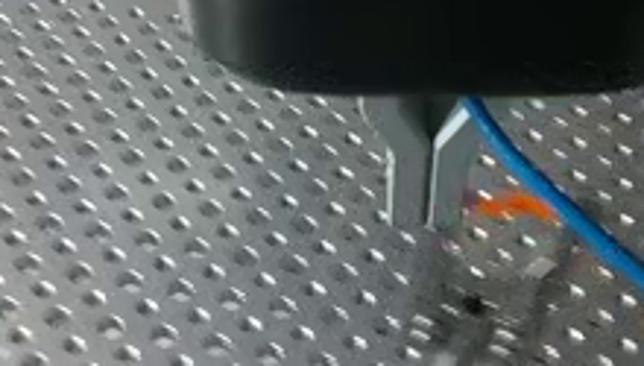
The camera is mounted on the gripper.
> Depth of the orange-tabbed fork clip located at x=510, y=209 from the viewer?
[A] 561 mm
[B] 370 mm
B
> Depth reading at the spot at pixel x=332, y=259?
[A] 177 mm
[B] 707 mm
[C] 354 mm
C
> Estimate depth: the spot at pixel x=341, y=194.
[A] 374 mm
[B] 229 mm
A
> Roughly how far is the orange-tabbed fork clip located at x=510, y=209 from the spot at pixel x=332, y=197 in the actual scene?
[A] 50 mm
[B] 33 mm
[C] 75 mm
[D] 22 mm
C
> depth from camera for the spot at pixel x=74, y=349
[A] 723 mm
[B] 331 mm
B
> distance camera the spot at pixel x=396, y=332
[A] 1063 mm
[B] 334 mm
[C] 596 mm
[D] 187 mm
B
